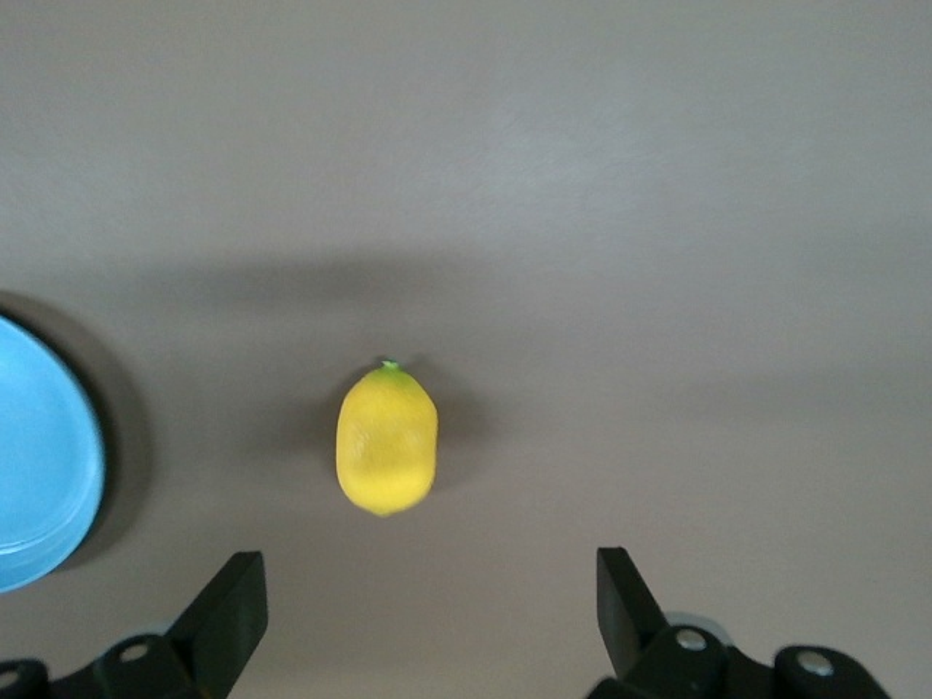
**Question:** If the lemon were picked up and set down at the blue plate @ 53,465, which way would it have moved across the image: left or right?
A: left
B: right
**Answer:** A

**Question:** Is advancing the gripper 0.46m too little to take its fingertips up to the blue plate @ 53,465?
A: Yes
B: No
**Answer:** B

